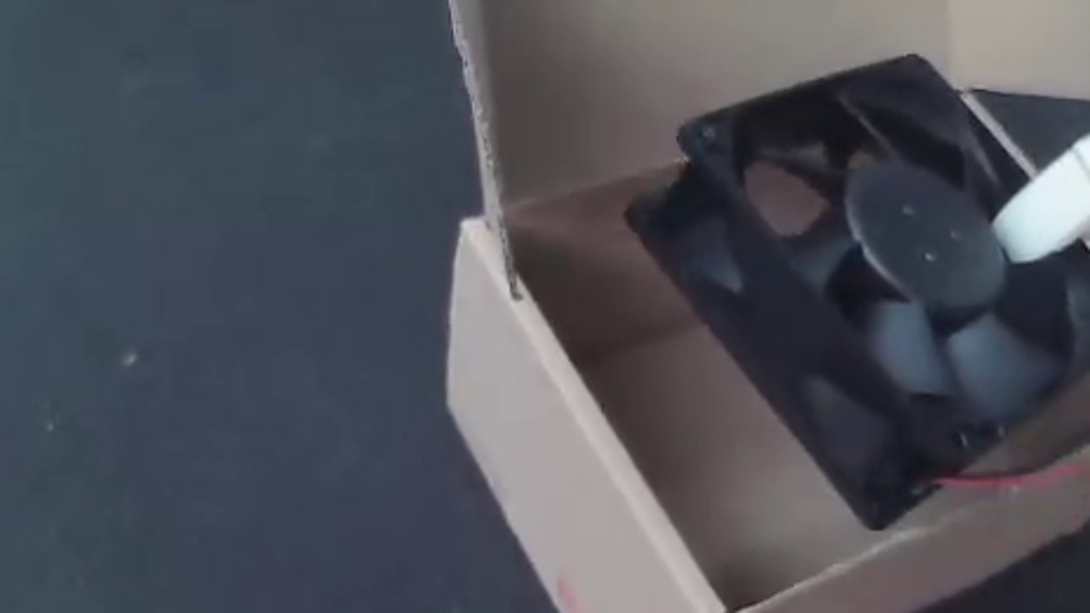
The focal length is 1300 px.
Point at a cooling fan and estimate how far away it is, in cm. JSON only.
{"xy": [900, 285], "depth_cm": 27.2}
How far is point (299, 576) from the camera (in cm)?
36.4
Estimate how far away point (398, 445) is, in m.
0.394
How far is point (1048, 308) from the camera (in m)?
0.290
